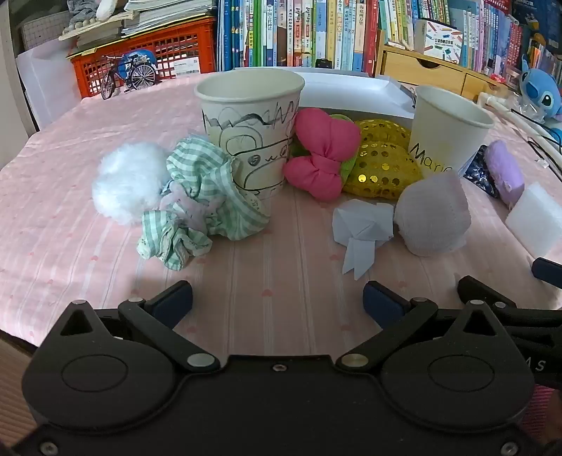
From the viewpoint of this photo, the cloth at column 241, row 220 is 151 mm away.
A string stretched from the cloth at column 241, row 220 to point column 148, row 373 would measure 108 mm.
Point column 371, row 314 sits 125 mm from the camera.
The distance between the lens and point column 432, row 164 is 185 mm.
